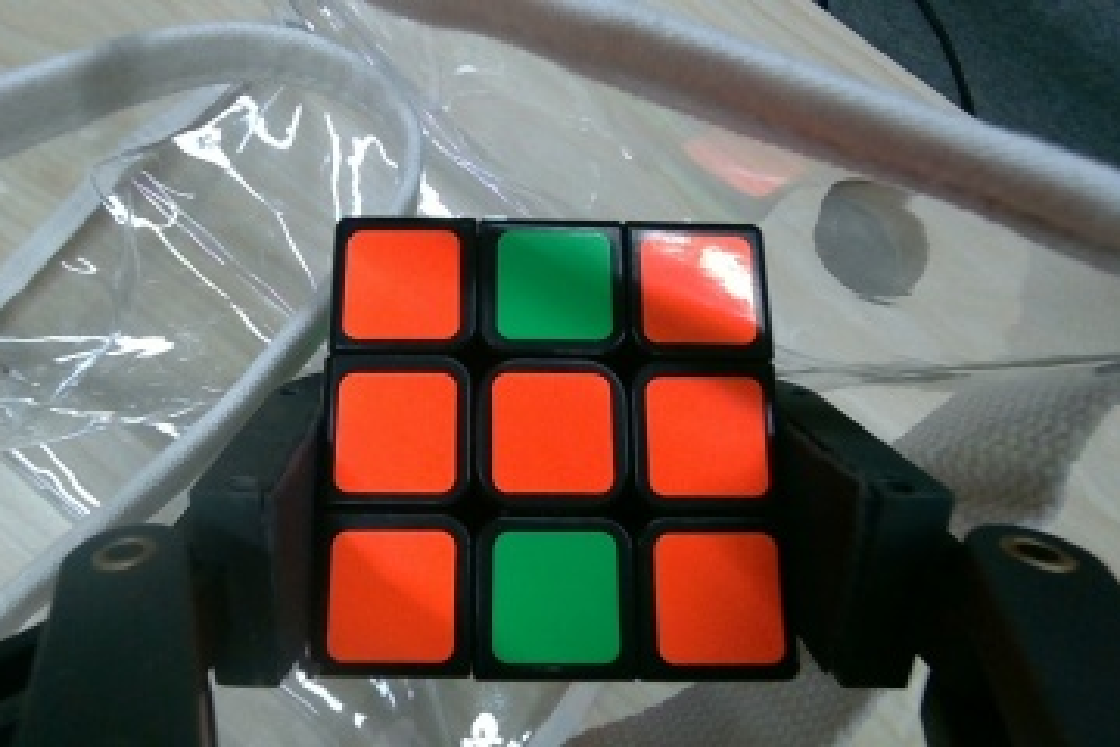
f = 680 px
Width-wise, the puzzle cube seen at (552, 452) comes in at 5 cm.
